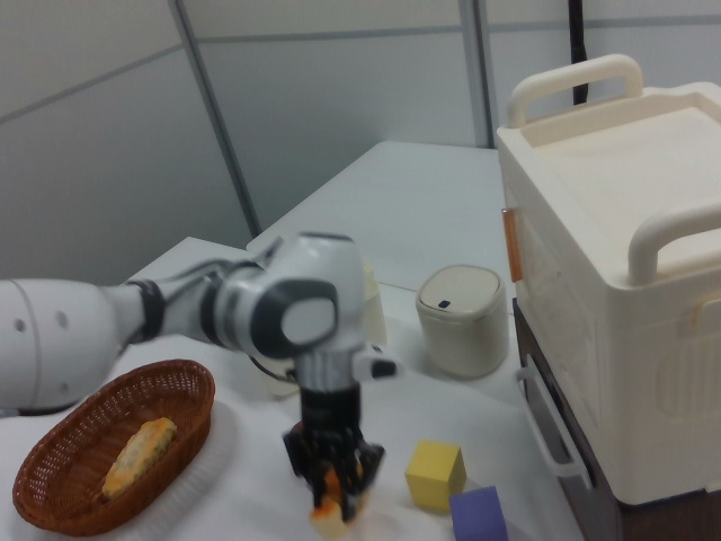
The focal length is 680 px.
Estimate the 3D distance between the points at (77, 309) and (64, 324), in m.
0.02
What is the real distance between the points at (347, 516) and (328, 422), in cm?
13.3
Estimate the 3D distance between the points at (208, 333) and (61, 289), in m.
0.21
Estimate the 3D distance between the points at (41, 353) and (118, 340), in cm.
7.1
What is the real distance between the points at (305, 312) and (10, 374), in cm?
28.9
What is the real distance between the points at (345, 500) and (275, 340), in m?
0.26
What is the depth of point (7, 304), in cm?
51.1
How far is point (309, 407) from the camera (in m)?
0.80
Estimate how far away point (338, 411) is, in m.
0.79
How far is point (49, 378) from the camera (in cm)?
51.5
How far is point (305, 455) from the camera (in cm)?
87.5
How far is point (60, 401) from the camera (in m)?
0.54
